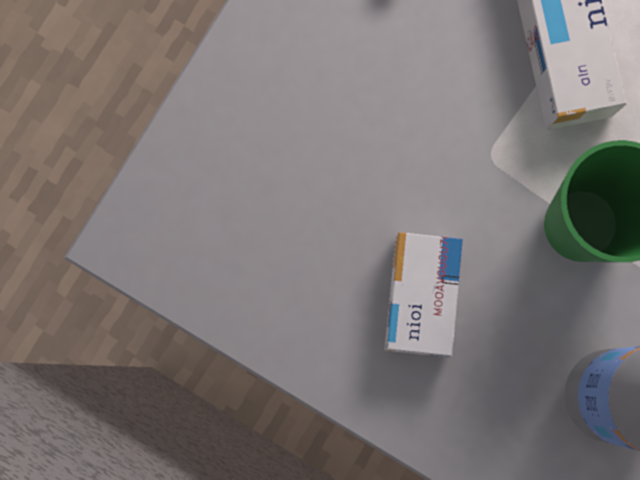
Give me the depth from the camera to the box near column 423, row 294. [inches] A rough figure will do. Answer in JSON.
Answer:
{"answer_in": 28}
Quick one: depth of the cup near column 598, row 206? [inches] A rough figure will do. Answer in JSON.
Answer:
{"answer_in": 30}
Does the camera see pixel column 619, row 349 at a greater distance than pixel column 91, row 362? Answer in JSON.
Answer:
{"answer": false}
